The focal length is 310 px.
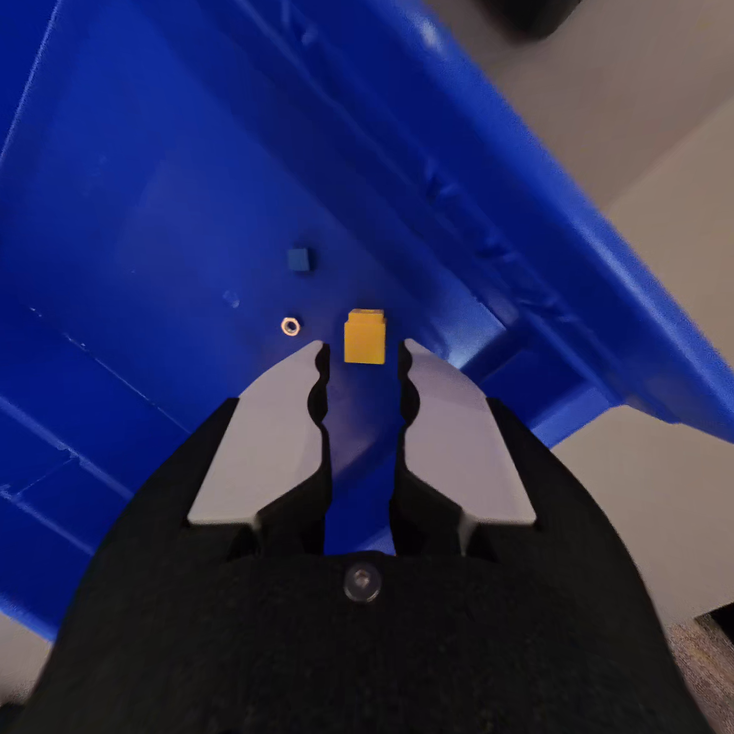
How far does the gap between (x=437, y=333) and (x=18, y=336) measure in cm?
22.8

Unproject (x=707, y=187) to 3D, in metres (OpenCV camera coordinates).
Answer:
(0.147, -0.077, 0.133)

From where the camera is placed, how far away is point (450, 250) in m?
0.129

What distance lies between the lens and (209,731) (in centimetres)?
3.6

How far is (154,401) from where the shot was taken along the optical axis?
0.644 feet

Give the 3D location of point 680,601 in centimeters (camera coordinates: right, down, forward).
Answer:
(20.9, 15.7, 20.5)

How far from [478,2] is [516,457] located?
174 mm

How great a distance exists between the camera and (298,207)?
0.496ft

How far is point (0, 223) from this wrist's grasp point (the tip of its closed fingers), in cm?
21.3

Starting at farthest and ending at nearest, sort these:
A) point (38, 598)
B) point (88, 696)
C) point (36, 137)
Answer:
point (36, 137) → point (38, 598) → point (88, 696)

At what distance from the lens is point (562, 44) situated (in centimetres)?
12.4

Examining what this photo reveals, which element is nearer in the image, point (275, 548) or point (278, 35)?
point (275, 548)

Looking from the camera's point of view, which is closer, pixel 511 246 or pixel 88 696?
pixel 88 696

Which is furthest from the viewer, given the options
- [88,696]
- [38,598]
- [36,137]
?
[36,137]

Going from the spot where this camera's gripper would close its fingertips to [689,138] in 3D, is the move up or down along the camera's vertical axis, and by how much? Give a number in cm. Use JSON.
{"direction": "up", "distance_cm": 8.6}

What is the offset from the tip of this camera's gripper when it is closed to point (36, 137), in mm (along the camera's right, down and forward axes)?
(-163, -104, 10)

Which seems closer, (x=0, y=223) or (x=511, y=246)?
(x=511, y=246)

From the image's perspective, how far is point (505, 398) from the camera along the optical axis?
14.5cm

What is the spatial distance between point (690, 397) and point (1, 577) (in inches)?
8.89

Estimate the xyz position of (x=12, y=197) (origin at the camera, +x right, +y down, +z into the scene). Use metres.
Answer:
(-0.189, -0.090, 0.164)

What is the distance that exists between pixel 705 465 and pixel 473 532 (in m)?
0.203

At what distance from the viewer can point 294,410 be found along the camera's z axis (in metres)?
0.089

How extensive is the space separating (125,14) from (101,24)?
0.012 metres

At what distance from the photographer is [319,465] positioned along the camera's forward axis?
7.3 cm

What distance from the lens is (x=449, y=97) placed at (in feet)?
0.175

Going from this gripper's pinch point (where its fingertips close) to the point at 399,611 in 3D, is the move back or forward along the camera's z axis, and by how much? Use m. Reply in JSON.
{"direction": "back", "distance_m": 0.098}

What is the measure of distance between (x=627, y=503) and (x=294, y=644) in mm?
225
